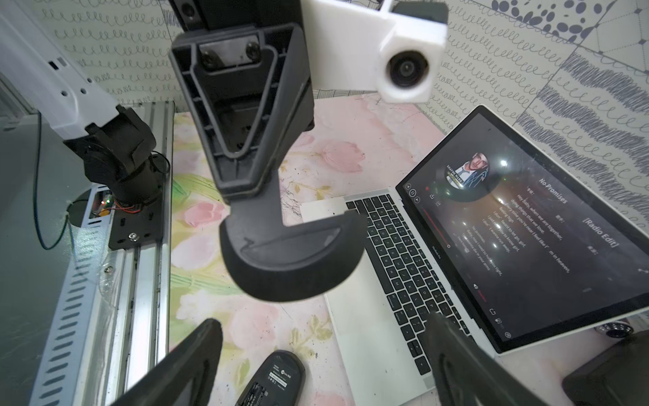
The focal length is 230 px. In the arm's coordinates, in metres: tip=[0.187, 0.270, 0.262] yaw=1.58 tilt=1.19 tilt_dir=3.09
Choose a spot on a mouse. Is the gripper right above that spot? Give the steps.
Mouse: at (270, 379)
Spot straight below the gripper: (322, 328)
Gap right in the image ≈ -0.025 m
Gap up in the image ≈ 0.002 m
Image right, in the arm's axes = (cos(yaw), sin(yaw)) = (cos(1.58), sin(1.58)) = (-0.009, 1.000)
Image up, in the arm's axes = (-sin(yaw), cos(yaw)) = (-1.000, -0.009)
Move = gap right · image right + gap up · image up = -0.025 · (-0.009, 1.000) + 0.002 · (-1.000, -0.009) = (-0.002, -0.025) m
New position = tip + move = (0.187, 0.270) + (-0.002, -0.025) = (0.185, 0.245) m
Length of the move = √((-0.002)² + (-0.025)²) = 0.025 m
Lined up (within 0.02 m)? 0.025 ≥ 0.02, so no
